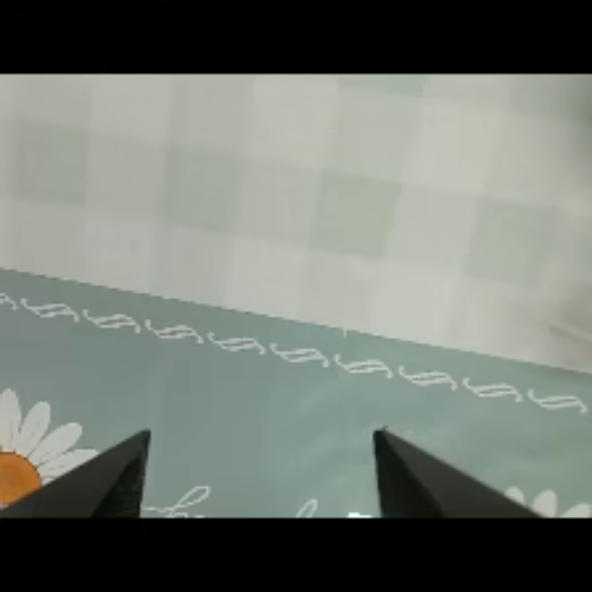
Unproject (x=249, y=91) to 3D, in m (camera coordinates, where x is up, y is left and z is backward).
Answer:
(0.116, 0.004, -0.296)

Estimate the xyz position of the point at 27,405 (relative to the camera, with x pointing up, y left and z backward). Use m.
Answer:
(-0.046, 0.136, -0.359)

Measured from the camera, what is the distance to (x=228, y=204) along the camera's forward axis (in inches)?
12.39

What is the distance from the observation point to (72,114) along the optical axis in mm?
308

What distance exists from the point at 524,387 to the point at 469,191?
11.3 centimetres

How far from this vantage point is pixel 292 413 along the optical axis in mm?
349

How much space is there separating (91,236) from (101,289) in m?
0.030

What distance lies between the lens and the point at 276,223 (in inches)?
12.43

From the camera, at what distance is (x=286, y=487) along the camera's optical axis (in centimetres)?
36.2

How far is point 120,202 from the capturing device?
319 millimetres

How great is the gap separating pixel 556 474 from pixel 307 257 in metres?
0.191

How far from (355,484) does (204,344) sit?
0.122m

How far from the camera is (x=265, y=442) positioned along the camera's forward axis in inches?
13.98

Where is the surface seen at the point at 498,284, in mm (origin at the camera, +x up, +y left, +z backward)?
(23, -126, -317)

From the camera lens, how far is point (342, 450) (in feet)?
1.157

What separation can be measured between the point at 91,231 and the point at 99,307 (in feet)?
0.141

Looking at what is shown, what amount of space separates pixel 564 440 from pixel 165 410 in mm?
227

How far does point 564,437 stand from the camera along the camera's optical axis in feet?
1.119
